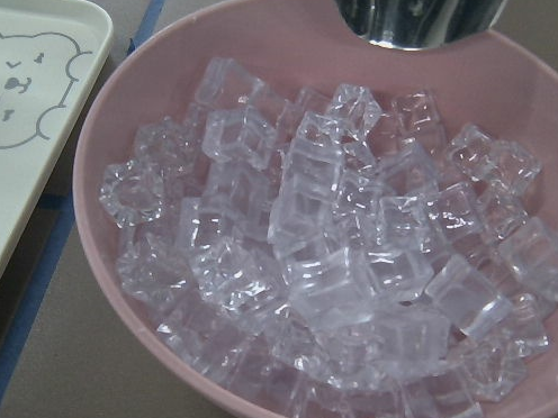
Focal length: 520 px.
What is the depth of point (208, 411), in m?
0.232
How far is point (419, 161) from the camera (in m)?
0.244
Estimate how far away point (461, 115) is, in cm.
25.3
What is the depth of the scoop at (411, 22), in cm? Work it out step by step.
Actual size ≈ 6.5 cm
Endpoints: (345, 22), (494, 22)
Apparent size = 494 − 345 = 149 px
Depth = focal length × actual size ÷ apparent size = 520 × 6.5 ÷ 149 = 22.7 cm
